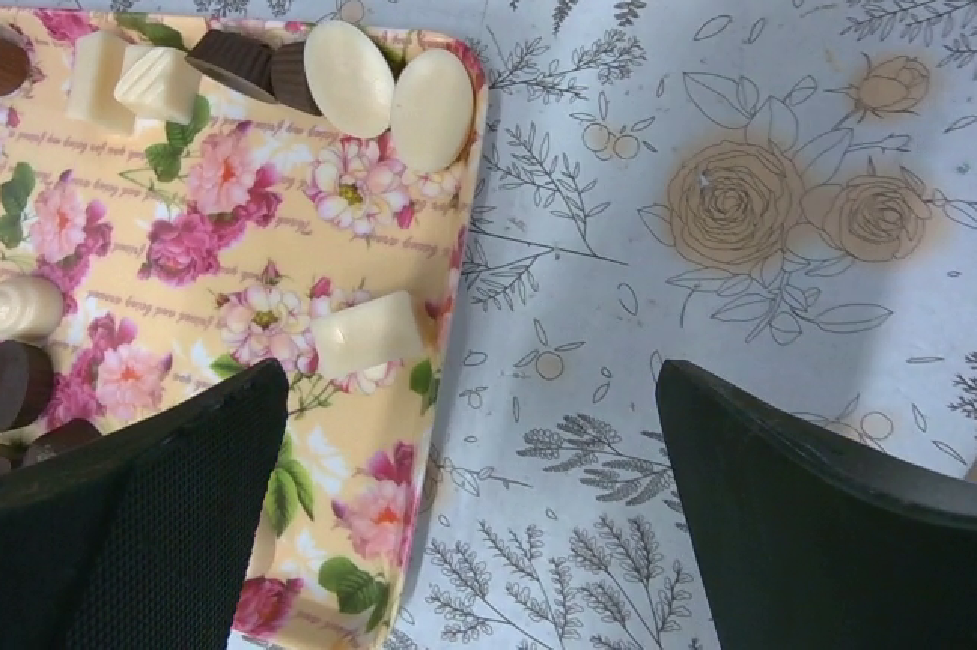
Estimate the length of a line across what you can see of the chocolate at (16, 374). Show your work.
Actual size ≈ 3.4 cm
Edge pixels: (3, 430), (24, 344)
Size in the image = √((24 - 3)² + (430 - 344)²) = 89 px
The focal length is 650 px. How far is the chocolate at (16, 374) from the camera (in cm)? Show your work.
Distance from the camera = focal length · actual size / size in the image = 650 · 3.4 / 89 = 24.8 cm
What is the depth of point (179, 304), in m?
0.250
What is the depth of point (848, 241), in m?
0.192
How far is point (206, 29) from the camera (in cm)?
24.2
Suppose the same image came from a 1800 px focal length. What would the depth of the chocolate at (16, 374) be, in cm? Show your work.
Distance from the camera = focal length · actual size / size in the image = 1800 · 3.4 / 89 = 68.8 cm
